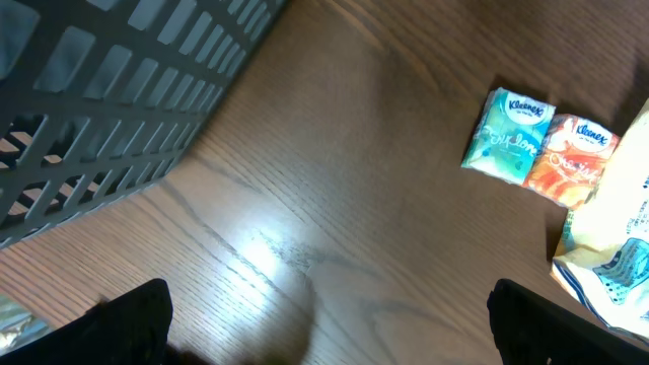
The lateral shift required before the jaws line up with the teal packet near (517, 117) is 164 mm to the right.
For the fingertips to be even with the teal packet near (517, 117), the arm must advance 207 mm.
